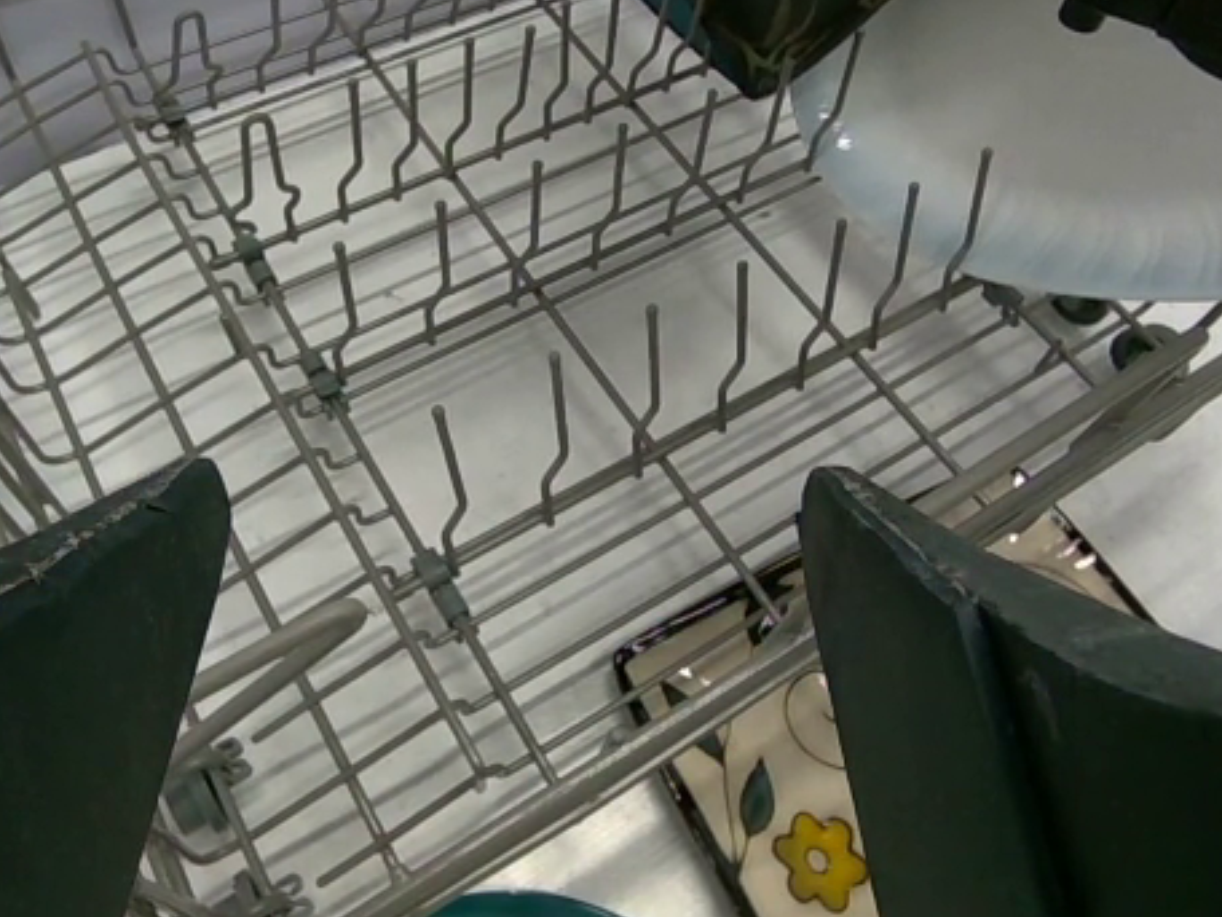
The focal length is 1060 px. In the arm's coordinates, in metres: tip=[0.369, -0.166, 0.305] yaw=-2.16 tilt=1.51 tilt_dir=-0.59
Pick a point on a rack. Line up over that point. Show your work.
Rack: pixel (515, 317)
Spot straight below the gripper: (489, 877)
Gap right in the picture ≈ 0.004 m
Gap up in the picture ≈ 0.247 m
Picture right, in the arm's axes = (cos(yaw), sin(yaw)) = (cos(-2.16), sin(-2.16)) = (-0.556, -0.831)
Picture up, in the arm's axes = (-sin(yaw), cos(yaw)) = (0.831, -0.556)
Move = gap right × picture right + gap up × picture up = 0.004 × (-0.556, -0.831) + 0.247 × (0.831, -0.556) = (0.203, -0.141) m
Target = tip + move = (0.369, -0.166) + (0.203, -0.141) = (0.572, -0.307) m
Distance to move = √(0.203² + (-0.141)²) = 0.247 m
Lined up before moving (within 0.02 m)? 0.247 ≥ 0.02, so no
